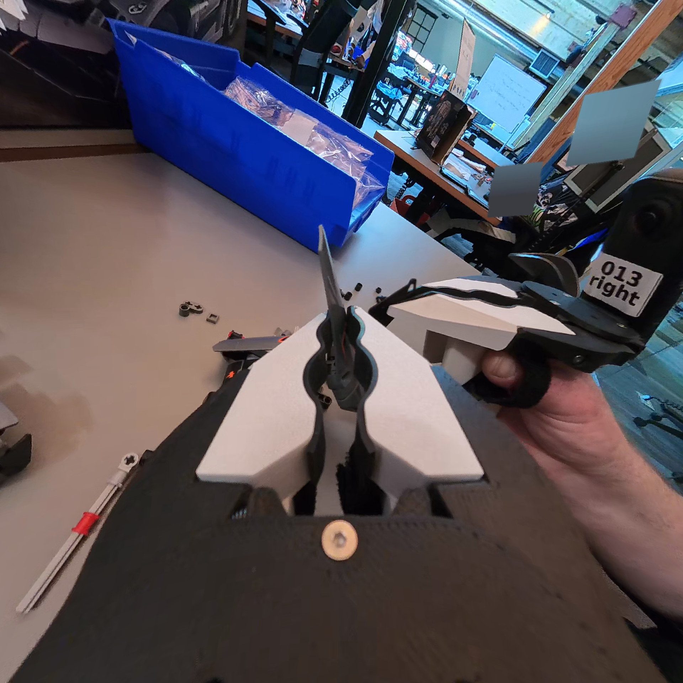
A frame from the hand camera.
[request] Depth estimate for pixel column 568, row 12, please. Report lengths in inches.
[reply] 174.6 in
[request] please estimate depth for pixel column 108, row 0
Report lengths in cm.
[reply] 27.9 cm
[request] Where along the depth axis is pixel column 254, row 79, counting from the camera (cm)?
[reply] 43.3 cm
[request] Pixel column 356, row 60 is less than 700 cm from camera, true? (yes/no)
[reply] Yes
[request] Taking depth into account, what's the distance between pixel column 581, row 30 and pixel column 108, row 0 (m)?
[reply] 7.363 m
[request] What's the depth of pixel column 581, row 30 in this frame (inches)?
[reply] 176.6 in
